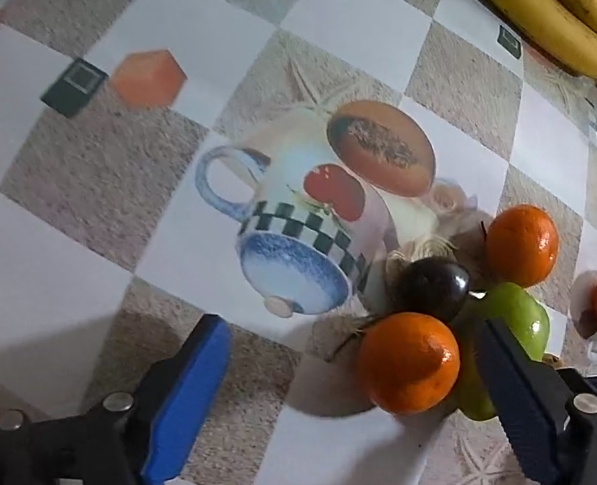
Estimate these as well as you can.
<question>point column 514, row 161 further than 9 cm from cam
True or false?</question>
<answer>True.</answer>
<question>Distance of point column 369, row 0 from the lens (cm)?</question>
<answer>Around 18.5 cm.</answer>
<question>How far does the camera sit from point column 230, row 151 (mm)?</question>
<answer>It's 153 mm away.</answer>
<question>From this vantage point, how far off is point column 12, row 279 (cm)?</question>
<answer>It's about 12.2 cm away.</answer>
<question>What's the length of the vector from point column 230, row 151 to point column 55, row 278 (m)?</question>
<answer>0.082 m or so.</answer>
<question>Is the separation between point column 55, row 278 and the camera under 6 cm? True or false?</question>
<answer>False.</answer>
